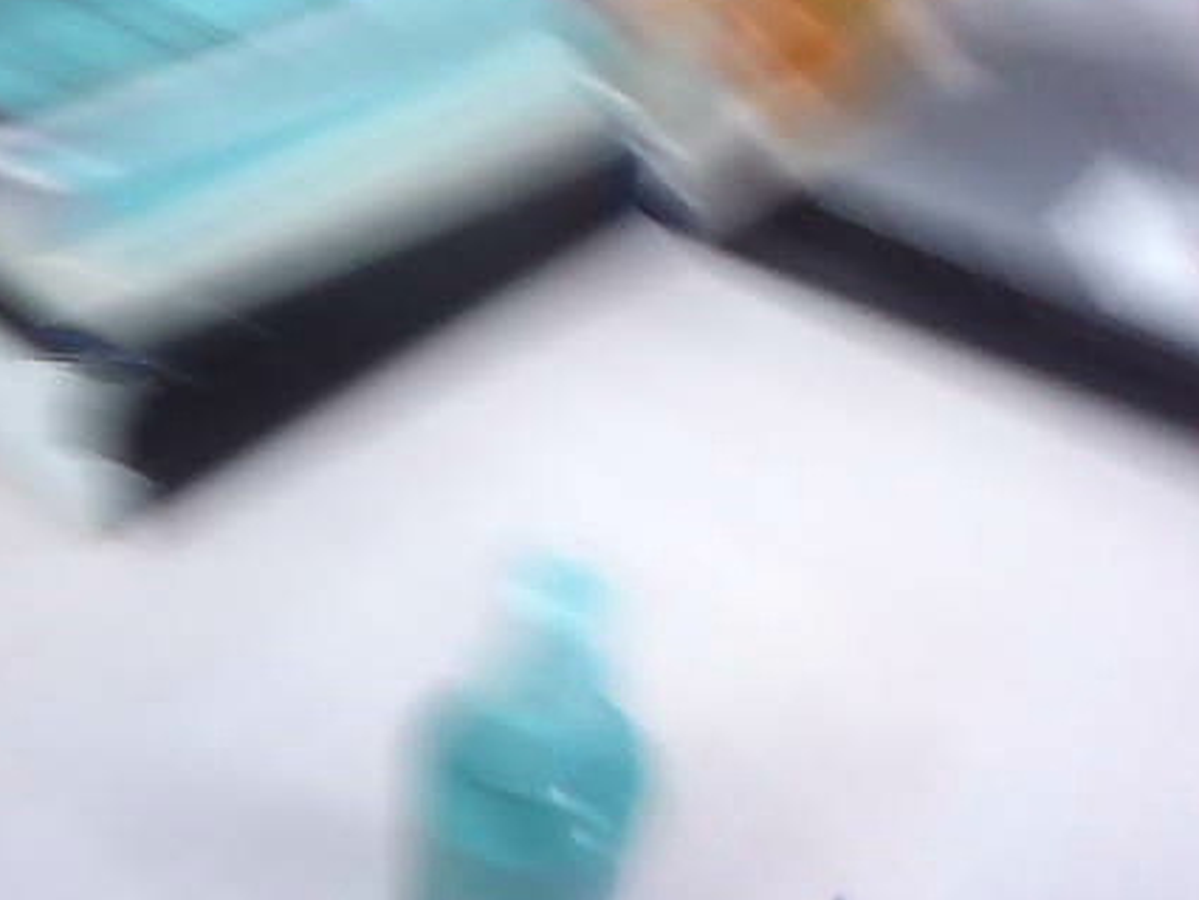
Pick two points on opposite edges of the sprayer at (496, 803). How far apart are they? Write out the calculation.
Actual size ≈ 4.0 cm
Edges: (416, 793), (635, 821)
Apparent size = √((635 - 416)² + (821 - 793)²) = 221 px
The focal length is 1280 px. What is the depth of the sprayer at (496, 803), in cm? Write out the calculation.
Distance from the camera = focal length · actual size / apparent size = 1280 · 4.0 / 221 = 23.2 cm
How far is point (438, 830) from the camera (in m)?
0.23
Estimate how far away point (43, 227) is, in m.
0.37
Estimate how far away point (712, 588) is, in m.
0.39
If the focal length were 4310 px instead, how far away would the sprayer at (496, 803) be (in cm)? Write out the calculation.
Distance from the camera = focal length · actual size / apparent size = 4310 · 4.0 / 221 = 78.0 cm
